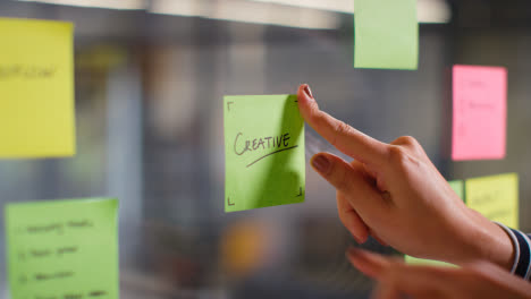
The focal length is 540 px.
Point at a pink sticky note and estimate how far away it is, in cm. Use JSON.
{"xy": [479, 112], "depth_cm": 45.9}
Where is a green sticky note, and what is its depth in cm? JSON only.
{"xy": [263, 152], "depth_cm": 35.3}
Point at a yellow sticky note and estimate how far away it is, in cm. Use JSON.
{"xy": [495, 197], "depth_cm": 47.6}
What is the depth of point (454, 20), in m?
0.451
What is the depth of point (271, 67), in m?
0.366
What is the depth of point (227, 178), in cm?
34.5
